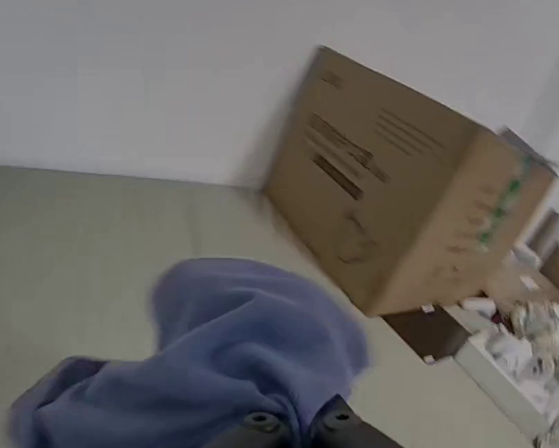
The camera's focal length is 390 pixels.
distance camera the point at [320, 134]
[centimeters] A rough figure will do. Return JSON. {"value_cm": 106}
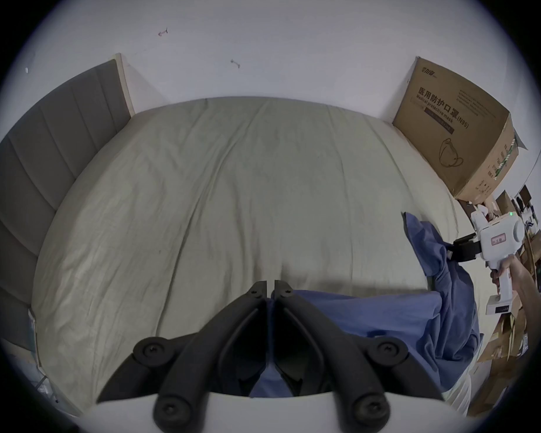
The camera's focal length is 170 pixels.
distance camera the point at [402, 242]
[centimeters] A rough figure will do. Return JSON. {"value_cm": 26}
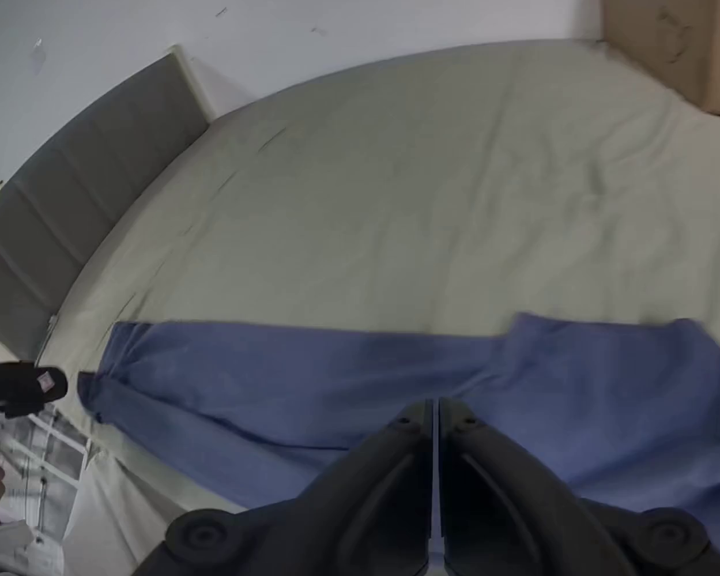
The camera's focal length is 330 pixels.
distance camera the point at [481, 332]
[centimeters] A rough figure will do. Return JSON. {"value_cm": 24}
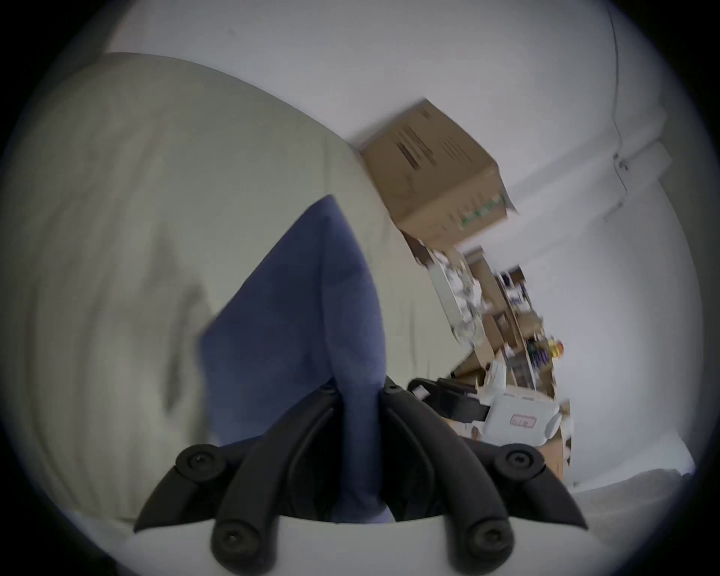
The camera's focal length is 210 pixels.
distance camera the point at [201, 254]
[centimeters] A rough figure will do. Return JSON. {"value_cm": 23}
